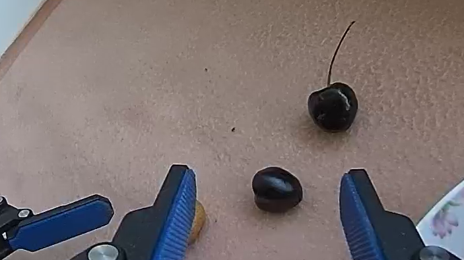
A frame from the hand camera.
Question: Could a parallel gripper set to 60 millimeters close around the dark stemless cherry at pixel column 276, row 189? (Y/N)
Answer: Y.

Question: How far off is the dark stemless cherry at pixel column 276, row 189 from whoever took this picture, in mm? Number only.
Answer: 183

